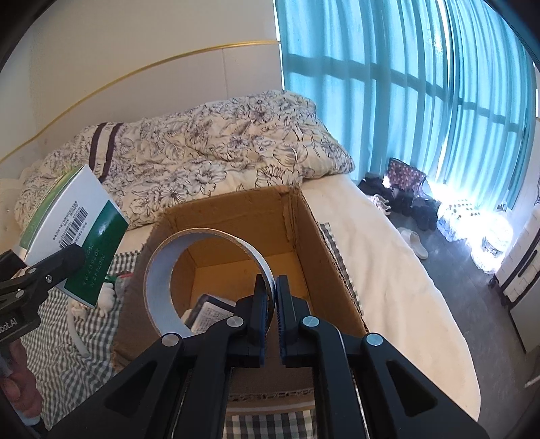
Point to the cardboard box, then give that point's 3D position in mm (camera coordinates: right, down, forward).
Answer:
(236, 216), at (-54, -17, 335)

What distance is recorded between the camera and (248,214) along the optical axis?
33.7cm

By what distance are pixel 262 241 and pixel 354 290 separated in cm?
18.4

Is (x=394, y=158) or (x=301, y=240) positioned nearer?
(x=301, y=240)

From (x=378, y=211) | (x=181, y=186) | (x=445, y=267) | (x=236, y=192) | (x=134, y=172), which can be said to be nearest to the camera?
(x=236, y=192)

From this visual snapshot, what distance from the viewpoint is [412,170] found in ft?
4.851

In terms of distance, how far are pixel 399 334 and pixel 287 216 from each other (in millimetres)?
268

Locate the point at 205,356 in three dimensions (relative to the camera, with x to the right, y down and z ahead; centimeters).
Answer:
(-2.1, 4.2, 5.6)

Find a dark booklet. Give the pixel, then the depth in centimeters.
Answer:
[209,314], 21.4 centimeters

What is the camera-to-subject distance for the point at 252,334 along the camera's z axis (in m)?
0.071

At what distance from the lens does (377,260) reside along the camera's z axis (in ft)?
1.179

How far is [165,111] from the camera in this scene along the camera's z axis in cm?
100.9

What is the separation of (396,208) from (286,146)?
1.307m

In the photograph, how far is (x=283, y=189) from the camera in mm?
313

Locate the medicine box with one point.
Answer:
(84, 230)

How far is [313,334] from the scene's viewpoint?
0.228ft

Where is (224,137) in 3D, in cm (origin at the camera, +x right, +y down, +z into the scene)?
(-15.1, -29.5, 63.8)

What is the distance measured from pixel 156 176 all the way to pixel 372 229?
661 millimetres

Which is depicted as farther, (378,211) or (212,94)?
(212,94)

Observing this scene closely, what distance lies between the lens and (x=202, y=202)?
0.311m

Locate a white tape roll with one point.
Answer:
(157, 280)
